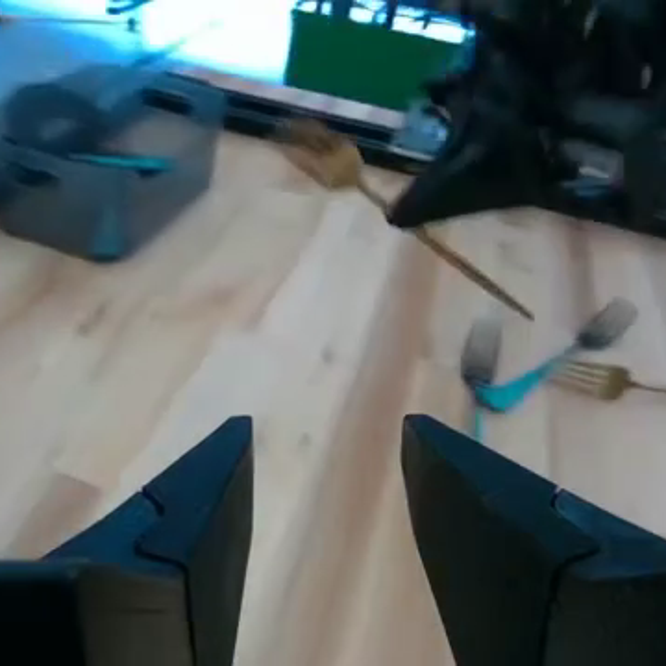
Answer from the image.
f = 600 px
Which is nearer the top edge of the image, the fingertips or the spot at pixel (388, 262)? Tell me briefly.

The spot at pixel (388, 262) is closer to the top edge than the fingertips.

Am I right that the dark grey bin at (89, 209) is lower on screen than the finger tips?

No.

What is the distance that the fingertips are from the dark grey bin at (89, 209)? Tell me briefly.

It measures 36 cm.

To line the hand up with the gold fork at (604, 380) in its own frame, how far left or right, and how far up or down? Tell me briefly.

You'd move 21 cm to the right and 11 cm down.

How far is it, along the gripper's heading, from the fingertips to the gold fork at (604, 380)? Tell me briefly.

The gold fork at (604, 380) is 28 cm ahead.

